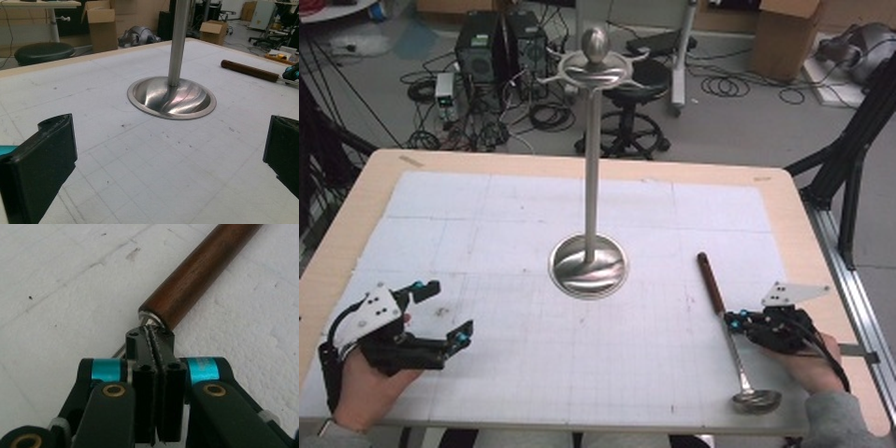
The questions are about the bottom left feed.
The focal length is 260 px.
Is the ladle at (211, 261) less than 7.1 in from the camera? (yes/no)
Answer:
yes
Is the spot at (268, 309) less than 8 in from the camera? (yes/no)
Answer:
yes
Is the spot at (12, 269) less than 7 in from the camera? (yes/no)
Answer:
yes
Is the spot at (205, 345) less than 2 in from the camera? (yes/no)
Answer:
no
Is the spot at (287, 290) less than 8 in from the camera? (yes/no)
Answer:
yes
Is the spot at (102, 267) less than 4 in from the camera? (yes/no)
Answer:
no
